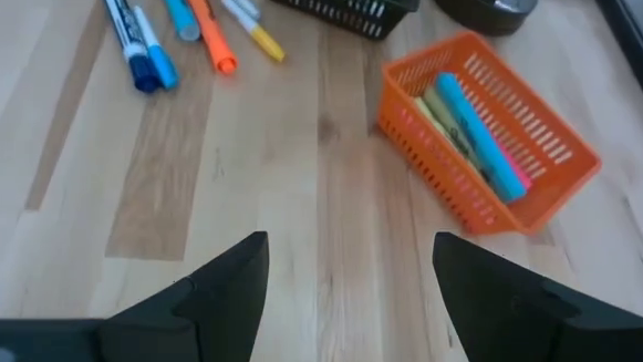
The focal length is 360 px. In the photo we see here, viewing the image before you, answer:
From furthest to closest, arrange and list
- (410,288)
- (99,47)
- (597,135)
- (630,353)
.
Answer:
1. (597,135)
2. (99,47)
3. (410,288)
4. (630,353)

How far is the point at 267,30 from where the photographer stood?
33.0cm

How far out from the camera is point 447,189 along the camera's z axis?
0.900 ft

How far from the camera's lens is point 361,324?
0.234m

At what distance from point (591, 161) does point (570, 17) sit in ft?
0.989

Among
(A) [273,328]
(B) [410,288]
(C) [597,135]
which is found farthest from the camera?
(C) [597,135]

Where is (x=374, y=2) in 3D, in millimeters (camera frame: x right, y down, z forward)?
(47, -157, 315)

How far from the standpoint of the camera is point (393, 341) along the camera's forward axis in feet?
0.767

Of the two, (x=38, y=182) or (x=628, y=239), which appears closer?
(x=38, y=182)

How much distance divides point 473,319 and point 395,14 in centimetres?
29.8

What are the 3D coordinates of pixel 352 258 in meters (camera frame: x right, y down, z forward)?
(0.022, 0.054, 0.253)

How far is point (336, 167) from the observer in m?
0.282

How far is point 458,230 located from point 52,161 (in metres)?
0.295

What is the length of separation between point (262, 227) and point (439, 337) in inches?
5.58

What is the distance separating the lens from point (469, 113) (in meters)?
0.292

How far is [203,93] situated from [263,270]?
223mm

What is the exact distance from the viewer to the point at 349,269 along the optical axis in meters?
0.248

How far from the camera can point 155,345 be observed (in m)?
0.046

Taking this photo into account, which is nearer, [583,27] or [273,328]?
[273,328]

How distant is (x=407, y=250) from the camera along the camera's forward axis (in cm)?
26.5

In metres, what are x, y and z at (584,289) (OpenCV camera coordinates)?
(0.212, 0.087, 0.287)

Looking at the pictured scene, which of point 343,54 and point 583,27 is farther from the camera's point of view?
point 583,27

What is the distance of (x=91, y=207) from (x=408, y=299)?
8.60 inches
